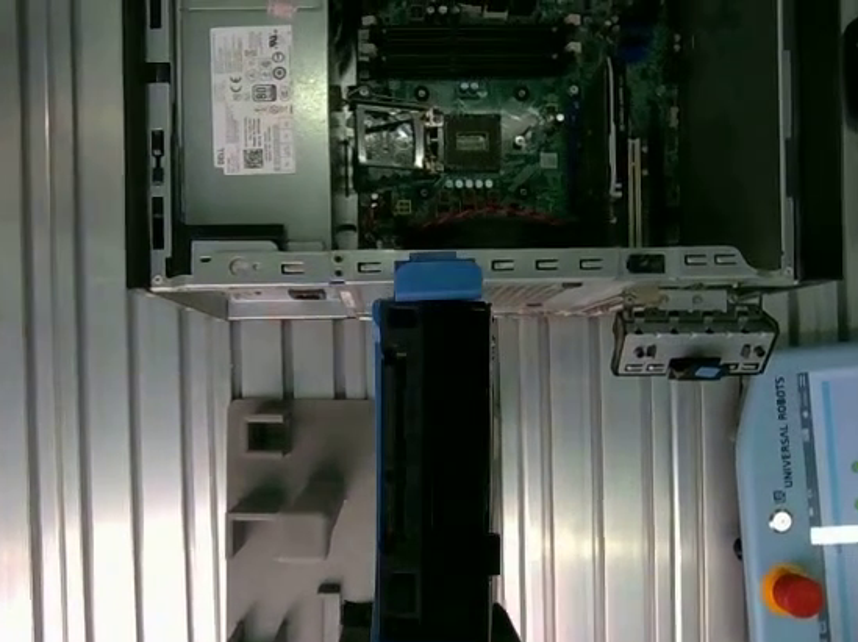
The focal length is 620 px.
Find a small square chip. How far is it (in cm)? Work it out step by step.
Pixel: (472, 133)
Edge pixels: (472, 114), (472, 171)
Apparent size = 171 - 114 = 57 px
True size ≈ 4.2 cm
Distance from the camera = focal length × true size / apparent size = 620 × 4.2 / 57 = 45.7 cm
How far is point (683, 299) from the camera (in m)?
0.35
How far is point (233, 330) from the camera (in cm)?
47.5
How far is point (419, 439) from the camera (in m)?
0.13
